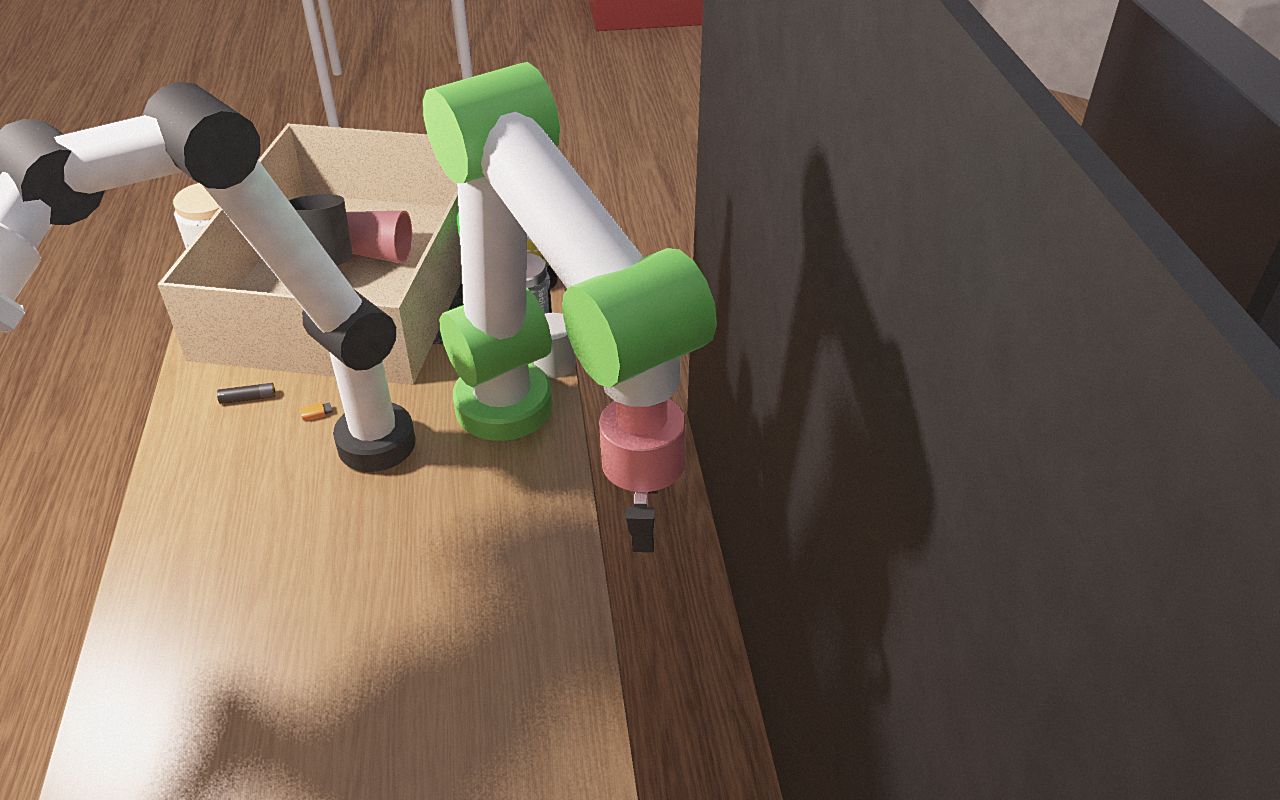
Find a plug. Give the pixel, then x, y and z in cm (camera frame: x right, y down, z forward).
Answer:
(315, 411), at (-38.7, 1.4, 129.8)

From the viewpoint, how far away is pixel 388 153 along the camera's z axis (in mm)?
1596

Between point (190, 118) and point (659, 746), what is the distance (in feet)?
3.745

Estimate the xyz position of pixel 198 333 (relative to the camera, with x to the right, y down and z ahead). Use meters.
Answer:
(-0.547, -0.082, 1.347)

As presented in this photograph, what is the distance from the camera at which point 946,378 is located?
81.4 cm

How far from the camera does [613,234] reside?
0.915m

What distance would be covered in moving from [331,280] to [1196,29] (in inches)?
77.70

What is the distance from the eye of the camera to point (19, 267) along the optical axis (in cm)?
89.5

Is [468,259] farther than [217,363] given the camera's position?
No

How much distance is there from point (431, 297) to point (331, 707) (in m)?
0.558

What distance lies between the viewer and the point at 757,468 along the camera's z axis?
1543 mm

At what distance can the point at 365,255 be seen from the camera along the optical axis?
4.978ft

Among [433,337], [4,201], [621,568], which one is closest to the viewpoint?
[4,201]

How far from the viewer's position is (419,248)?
156.2 cm

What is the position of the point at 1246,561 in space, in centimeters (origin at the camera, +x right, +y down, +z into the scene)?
(27.1, 7.2, 48.6)

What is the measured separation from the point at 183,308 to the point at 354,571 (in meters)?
0.431

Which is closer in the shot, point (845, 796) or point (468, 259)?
point (468, 259)

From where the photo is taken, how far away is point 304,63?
335.4 centimetres
